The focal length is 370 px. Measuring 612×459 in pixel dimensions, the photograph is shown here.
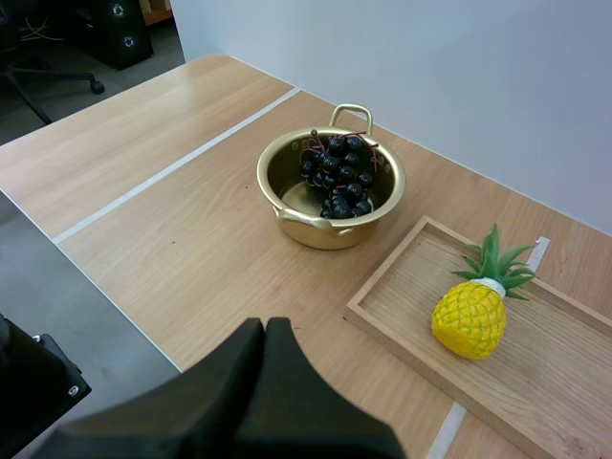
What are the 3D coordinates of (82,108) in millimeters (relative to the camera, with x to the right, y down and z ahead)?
(-1091, -603, 1774)

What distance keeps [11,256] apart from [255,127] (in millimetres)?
1181

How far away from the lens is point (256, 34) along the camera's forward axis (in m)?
0.64

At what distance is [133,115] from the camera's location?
1.927 feet

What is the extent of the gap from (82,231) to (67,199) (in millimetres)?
65

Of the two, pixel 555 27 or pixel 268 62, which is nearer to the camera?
pixel 555 27

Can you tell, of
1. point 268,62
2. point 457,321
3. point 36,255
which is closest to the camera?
point 457,321

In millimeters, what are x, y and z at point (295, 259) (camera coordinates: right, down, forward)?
(-14, 30, 424)

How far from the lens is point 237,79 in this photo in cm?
66.5

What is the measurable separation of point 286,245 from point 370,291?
4.53 inches

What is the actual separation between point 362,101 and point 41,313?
1.16 metres

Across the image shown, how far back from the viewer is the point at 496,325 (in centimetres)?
31.4

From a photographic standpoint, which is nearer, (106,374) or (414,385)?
(414,385)

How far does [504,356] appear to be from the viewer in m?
0.35

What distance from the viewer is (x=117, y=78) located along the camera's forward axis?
1955 mm

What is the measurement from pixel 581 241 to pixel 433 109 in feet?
0.83

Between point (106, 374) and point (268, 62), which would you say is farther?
point (106, 374)

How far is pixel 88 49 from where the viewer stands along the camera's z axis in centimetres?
208.7

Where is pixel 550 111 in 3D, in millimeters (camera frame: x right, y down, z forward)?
(279, -141, 423)

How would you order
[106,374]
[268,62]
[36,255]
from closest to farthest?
1. [268,62]
2. [106,374]
3. [36,255]

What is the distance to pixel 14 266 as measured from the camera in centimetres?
123.4

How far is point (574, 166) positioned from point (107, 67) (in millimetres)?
2285

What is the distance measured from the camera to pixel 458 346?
0.33m
